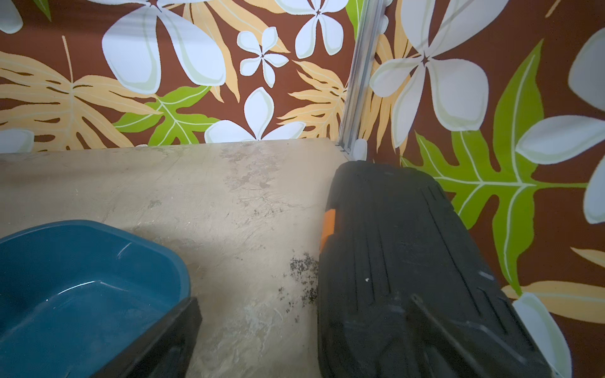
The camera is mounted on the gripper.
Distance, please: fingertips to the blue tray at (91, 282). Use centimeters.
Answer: 22.9 centimeters.
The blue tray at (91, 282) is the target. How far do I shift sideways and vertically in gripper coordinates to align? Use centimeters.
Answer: 20.1 centimeters to the left, 7.7 centimeters down.
